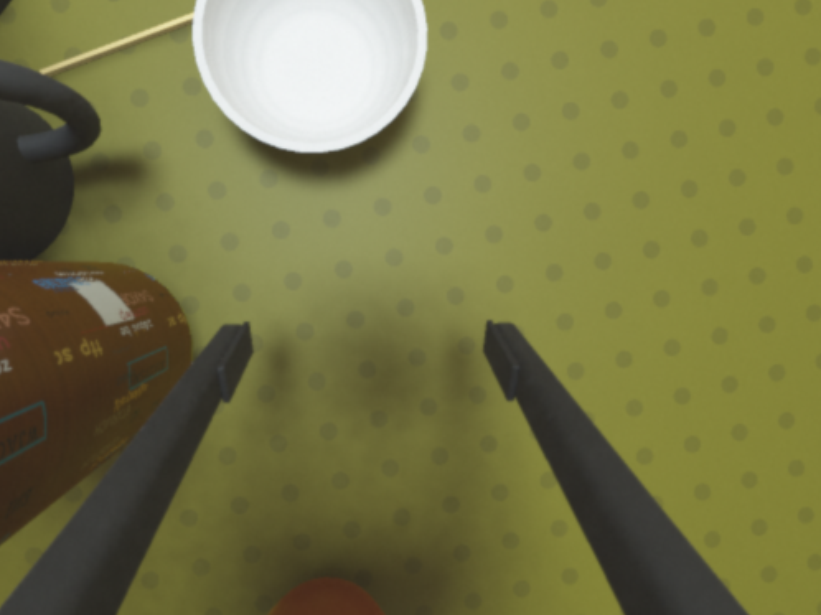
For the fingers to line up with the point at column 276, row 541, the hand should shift 0.040 meters to the left.
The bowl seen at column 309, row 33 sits 0.130 meters from the gripper's fingertips.
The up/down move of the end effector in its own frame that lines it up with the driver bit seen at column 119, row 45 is 0.090 meters up.
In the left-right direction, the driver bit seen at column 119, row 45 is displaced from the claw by 0.103 meters to the left.
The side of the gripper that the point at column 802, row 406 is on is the right.
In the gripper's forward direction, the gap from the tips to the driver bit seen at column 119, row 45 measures 0.082 meters.
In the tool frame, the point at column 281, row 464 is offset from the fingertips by 0.038 meters to the left, 0.079 meters down and 0.023 meters forward.
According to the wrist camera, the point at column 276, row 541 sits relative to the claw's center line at 0.111 meters down.
